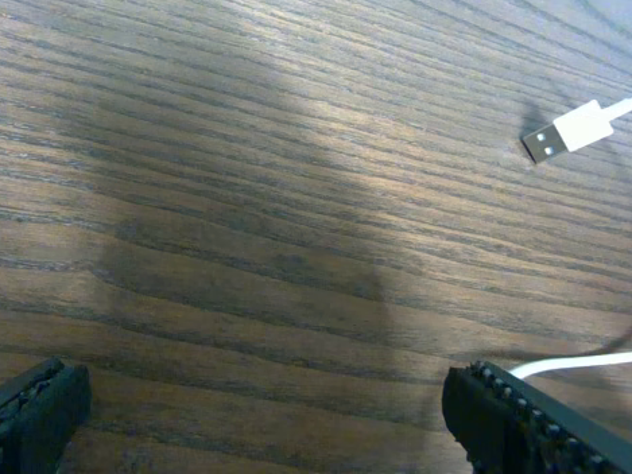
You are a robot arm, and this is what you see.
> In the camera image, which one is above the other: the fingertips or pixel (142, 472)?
The fingertips
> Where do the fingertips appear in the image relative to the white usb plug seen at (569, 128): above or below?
Below
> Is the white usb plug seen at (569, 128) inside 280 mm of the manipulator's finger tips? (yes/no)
Yes
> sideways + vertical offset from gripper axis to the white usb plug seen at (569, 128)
116 mm right and 35 mm up
